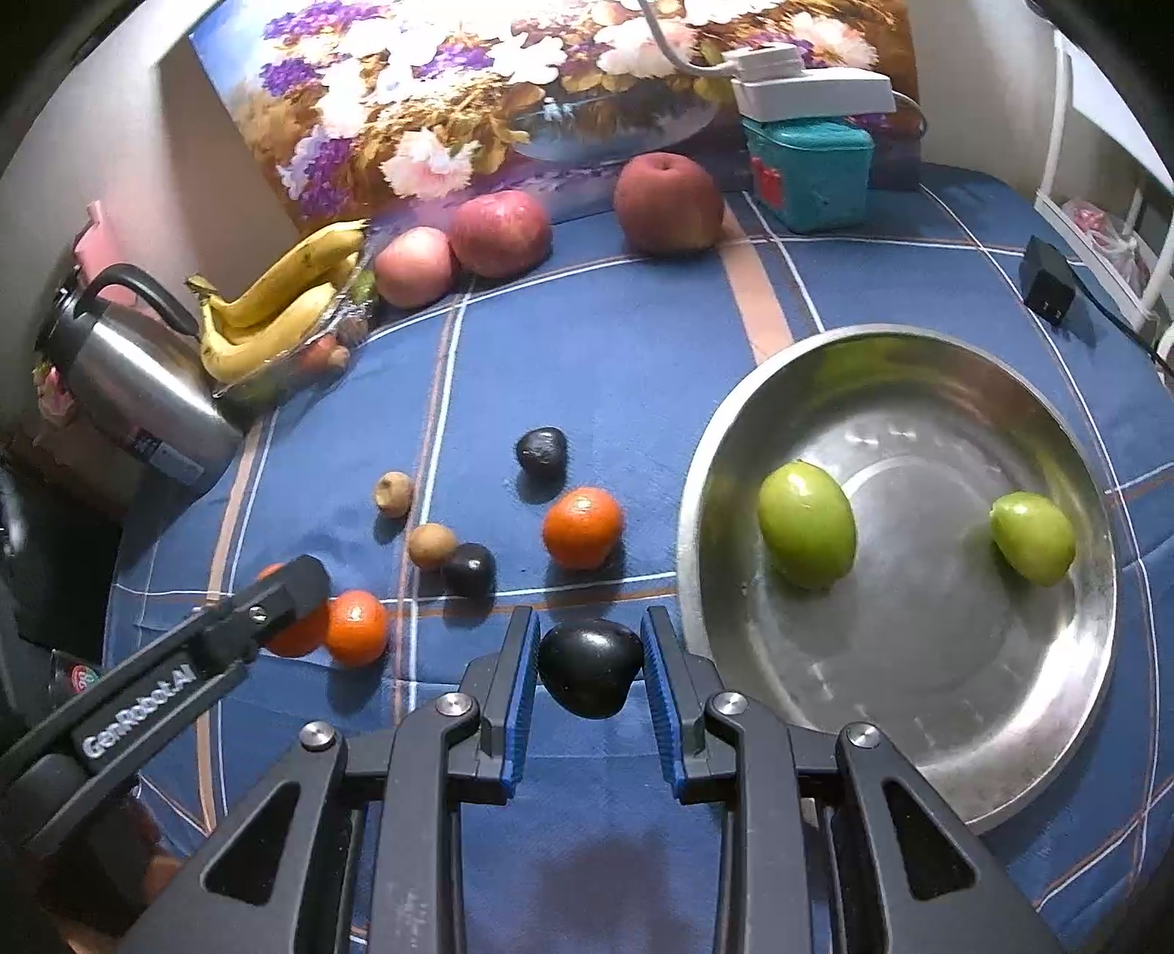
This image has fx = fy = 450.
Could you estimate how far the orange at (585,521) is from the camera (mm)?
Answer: Approximately 184mm
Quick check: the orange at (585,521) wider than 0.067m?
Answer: No
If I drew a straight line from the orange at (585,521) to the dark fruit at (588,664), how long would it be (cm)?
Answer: Approximately 8cm
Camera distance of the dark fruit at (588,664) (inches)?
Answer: Approximately 4in
